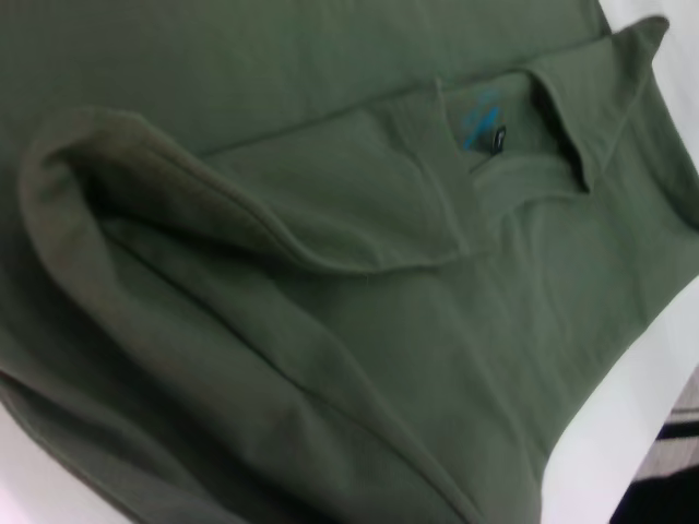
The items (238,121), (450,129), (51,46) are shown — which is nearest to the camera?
(51,46)

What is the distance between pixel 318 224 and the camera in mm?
260

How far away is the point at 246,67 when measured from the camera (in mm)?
260

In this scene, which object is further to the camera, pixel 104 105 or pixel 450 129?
pixel 450 129

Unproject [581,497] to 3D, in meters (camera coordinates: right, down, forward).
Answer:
(0.119, 0.115, 0.334)

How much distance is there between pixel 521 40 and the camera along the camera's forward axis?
1.367 feet

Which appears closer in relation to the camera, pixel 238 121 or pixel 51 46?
pixel 51 46

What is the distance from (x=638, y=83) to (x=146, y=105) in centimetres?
40.0

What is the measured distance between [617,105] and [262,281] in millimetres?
345

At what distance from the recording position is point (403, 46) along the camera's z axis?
0.334m

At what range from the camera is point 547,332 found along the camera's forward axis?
35.0 cm

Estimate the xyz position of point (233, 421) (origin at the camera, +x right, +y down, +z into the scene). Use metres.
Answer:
(-0.035, 0.050, 0.212)

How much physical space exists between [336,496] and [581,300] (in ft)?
0.709

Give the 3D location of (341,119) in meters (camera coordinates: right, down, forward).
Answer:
(0.000, -0.064, 0.288)

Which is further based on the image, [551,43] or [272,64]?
[551,43]

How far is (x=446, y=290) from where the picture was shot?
0.305 meters

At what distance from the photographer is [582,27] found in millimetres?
476

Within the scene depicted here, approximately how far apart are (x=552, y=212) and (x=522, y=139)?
46 millimetres

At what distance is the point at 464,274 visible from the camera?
0.317 metres

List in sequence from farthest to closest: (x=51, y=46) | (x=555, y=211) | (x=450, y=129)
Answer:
(x=555, y=211) → (x=450, y=129) → (x=51, y=46)

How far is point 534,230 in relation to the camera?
0.371 metres

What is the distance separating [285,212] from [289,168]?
0.021 m

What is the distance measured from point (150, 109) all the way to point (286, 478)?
13.2cm
